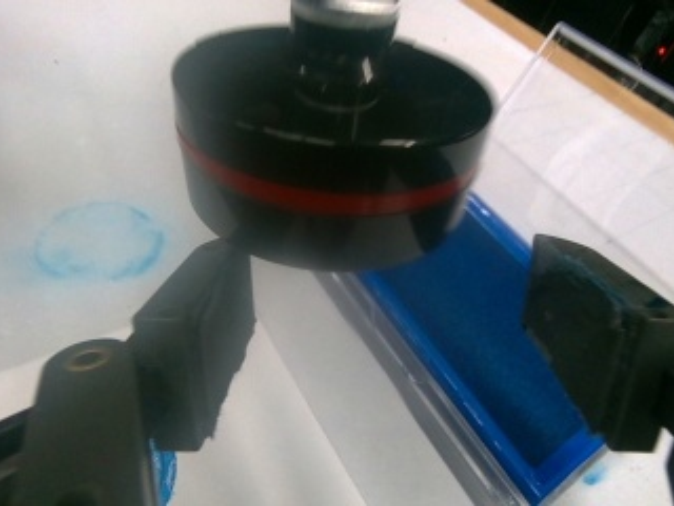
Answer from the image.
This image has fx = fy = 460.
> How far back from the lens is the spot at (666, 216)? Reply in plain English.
From the lens, the spot at (666, 216) is about 27.3 centimetres away.
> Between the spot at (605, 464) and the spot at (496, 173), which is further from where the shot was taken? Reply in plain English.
For the spot at (496, 173) versus the spot at (605, 464), the deeper object is the spot at (496, 173).
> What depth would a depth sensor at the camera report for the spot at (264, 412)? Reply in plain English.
Relative to the camera, the spot at (264, 412) sits at a depth of 15.5 centimetres.
